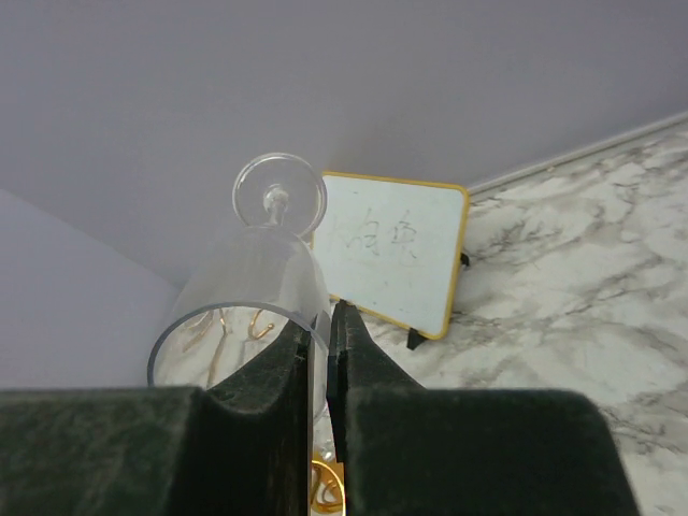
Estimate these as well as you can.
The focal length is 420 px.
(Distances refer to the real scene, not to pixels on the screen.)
| Euclidean distance the point at column 643, row 399 to the point at column 647, row 499 | 9.4 cm. |
| depth gap the point at column 57, row 386 vs the point at column 526, row 371 | 27.1 cm. |
| line length the point at column 57, row 386 to the point at column 526, row 371 | 81.8 cm. |
